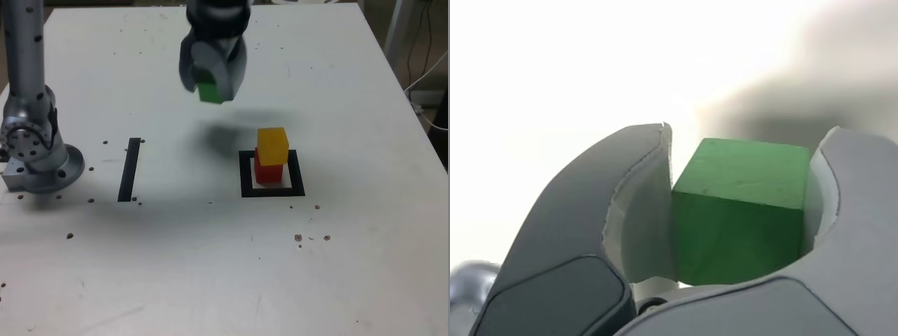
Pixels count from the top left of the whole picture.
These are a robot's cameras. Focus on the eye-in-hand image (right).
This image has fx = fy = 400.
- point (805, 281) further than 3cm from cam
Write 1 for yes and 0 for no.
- 1
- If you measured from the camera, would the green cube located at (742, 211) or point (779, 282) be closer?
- point (779, 282)
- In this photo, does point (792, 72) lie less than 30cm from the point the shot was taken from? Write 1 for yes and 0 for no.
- 1
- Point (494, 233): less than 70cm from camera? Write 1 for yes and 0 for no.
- 1
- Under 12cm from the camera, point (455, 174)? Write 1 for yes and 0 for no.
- 0
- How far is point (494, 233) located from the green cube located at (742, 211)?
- about 26.1cm
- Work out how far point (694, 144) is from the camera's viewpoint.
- about 23.9cm
